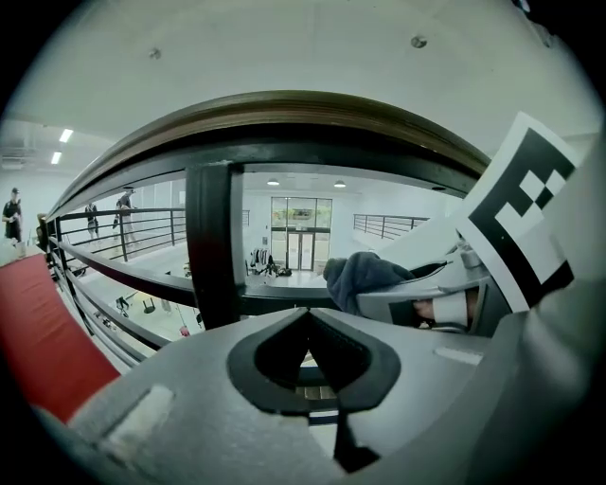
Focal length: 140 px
The surface at 401,238 is how far from the camera? Tell me briefly.
Looks like 1.71 metres.
Which is at a greater distance from the camera, the surface at 248,223 or the surface at 172,228? Tell me briefly.
The surface at 248,223 lies farther out.
What distance is the surface at 417,256 from the camera at? Tell me briefly.
It's about 1.73 metres away.
Could you tell me how far apart the surface at 401,238 and the surface at 316,212 really are? Tell me briefly.
It's about 6.52 metres.
Estimate depth: the surface at 316,212. Tell me briefly.
Its depth is about 8.04 metres.
Estimate the camera's range to the surface at 258,235. Tell me briefly.
Looks like 7.91 metres.
Depth to the surface at 312,230, please. Tell me briefly.
8.21 metres from the camera.
Quick check: how far is the surface at 258,235 from the surface at 312,230? Tell me briefly.
About 3.14 metres apart.
